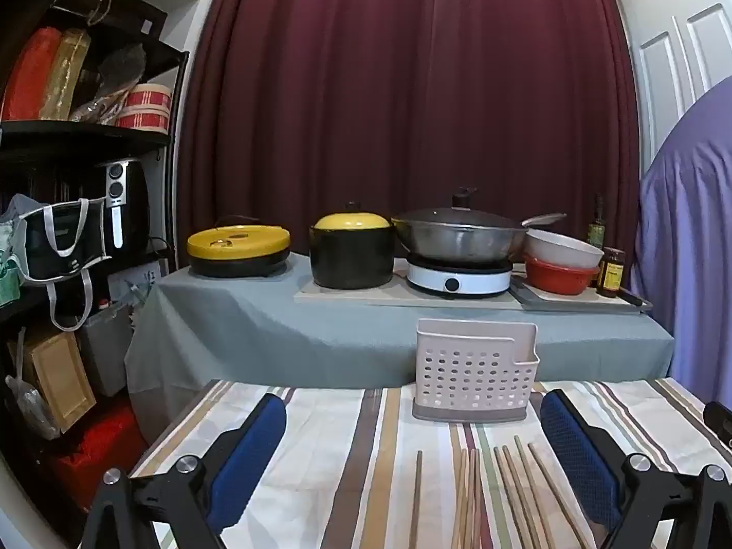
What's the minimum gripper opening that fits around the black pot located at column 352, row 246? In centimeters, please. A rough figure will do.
That'd be about 20 cm.
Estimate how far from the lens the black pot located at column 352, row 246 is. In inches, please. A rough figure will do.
Looks like 27 in.
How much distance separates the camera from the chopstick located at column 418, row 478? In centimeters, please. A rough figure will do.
Estimated at 35 cm.
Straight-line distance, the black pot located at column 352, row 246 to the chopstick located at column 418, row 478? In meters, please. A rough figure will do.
The distance is about 0.51 m.
